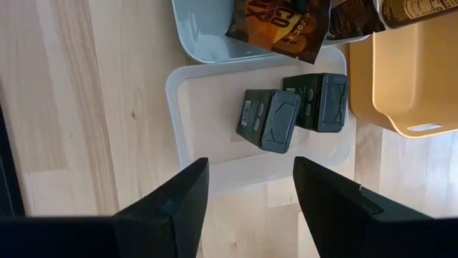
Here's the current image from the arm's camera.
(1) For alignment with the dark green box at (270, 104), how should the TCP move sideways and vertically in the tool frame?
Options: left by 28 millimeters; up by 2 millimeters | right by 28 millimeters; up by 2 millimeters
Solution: right by 28 millimeters; up by 2 millimeters
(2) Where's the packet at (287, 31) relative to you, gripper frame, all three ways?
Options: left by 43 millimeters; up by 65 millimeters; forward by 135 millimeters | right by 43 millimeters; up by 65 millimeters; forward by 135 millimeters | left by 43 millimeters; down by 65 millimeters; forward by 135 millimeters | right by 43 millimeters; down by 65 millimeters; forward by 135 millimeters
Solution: right by 43 millimeters; up by 65 millimeters; forward by 135 millimeters
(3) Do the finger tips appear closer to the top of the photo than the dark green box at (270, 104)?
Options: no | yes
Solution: no
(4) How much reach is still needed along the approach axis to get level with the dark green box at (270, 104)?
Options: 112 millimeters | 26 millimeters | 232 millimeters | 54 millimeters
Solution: 112 millimeters
